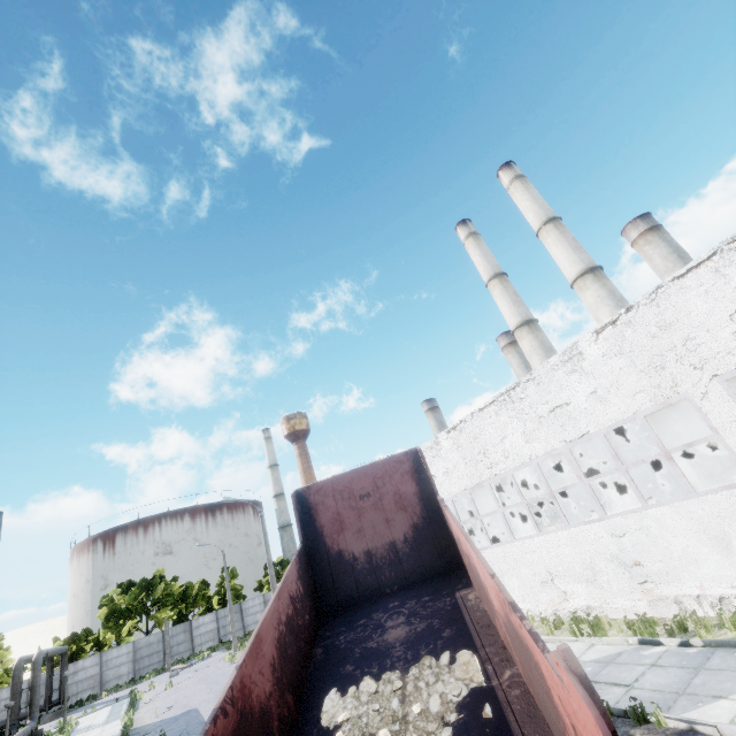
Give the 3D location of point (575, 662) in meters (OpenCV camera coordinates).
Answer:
(1.26, 1.79, 2.23)

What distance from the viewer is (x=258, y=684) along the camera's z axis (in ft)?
14.1

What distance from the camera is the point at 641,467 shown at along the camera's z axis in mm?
17328

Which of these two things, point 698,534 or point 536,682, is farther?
point 698,534

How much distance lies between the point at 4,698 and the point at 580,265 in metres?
66.2

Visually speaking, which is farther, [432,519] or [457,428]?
[457,428]

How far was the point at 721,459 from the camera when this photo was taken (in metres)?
19.5

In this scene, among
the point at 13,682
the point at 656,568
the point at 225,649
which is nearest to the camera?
the point at 656,568

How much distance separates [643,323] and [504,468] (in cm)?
722

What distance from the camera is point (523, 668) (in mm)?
4039

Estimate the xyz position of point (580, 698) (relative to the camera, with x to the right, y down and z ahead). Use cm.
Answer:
(119, 185, 206)

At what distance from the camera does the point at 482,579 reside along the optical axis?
4.92 m

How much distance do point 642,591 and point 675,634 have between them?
5.80 ft

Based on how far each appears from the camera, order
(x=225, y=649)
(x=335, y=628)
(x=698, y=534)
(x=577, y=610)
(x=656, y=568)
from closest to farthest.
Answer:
(x=335, y=628)
(x=698, y=534)
(x=656, y=568)
(x=577, y=610)
(x=225, y=649)

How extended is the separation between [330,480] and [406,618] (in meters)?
3.20

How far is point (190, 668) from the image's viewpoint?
34.2 meters

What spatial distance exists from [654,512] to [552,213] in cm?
3031

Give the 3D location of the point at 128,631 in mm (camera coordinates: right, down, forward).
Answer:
(-27875, 30682, 42781)

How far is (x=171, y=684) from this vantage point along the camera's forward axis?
27797 mm

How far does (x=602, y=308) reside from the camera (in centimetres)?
2911

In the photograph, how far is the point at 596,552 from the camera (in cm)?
1191

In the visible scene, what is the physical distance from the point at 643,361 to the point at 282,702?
11.7 metres

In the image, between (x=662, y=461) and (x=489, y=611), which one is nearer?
(x=489, y=611)
